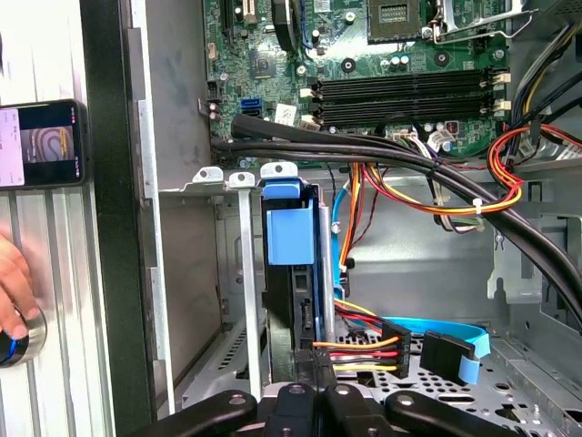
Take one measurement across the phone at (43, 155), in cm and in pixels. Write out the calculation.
Physical span ≈ 7.9 cm
Endpoints: (40, 102), (46, 187)
Apparent span = √((46 − 40)² + (187 − 102)²) = 85 px
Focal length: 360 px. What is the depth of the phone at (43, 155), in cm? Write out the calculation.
Distance from the camera = focal length × physical span / apparent span = 360 × 7.9 / 85 = 33.5 cm
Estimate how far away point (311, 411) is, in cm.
9.9
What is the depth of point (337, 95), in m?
0.294
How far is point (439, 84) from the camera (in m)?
0.286
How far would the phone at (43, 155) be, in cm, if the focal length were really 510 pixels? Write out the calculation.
Distance from the camera = focal length × physical span / apparent span = 510 × 7.9 / 85 = 47.4 cm
